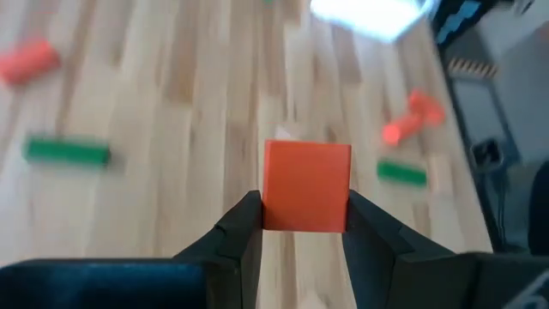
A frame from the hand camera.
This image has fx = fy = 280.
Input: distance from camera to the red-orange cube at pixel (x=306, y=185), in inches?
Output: The depth is 3.8 in.
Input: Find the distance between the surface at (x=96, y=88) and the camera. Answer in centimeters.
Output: It's roughly 33.7 cm from the lens.
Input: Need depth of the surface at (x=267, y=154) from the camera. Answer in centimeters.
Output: The surface at (x=267, y=154) sits about 9.5 cm away.
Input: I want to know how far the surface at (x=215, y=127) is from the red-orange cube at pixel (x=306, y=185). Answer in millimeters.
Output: Around 286 mm, point to point.
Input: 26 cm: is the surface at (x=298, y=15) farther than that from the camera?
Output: yes
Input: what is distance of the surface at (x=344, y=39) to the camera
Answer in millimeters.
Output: Approximately 492 mm.
